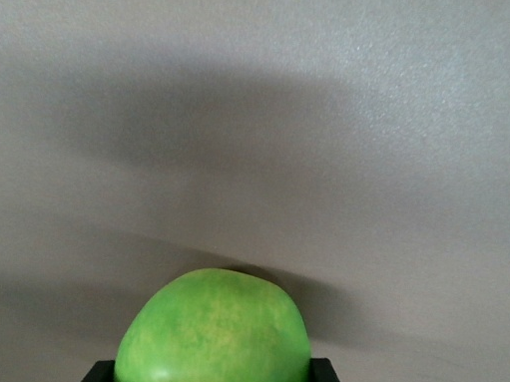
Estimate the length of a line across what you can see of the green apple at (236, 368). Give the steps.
Real span ≈ 6.8 cm
Edges: (115, 368), (307, 368)
Apparent span = 307 - 115 = 192 px
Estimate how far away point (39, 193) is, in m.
0.178
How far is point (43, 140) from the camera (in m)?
0.170
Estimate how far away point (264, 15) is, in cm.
14.2
